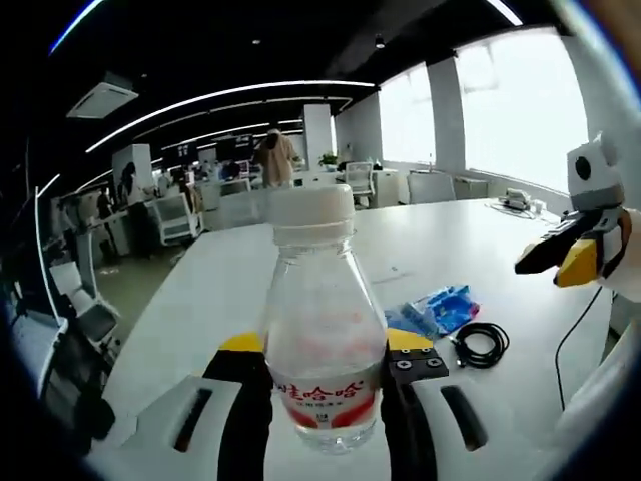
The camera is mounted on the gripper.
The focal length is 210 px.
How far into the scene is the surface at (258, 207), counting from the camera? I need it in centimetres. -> Maybe 107.0 centimetres.
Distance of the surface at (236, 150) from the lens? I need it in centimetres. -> Roughly 294.0 centimetres from the viewpoint.
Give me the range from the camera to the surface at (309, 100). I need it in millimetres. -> 4925 millimetres or so.
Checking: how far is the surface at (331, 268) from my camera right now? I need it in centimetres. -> 7.4 centimetres from the camera.
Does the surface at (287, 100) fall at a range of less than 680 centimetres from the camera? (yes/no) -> Yes.
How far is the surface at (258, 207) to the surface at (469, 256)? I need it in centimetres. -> About 97.9 centimetres, straight-line.
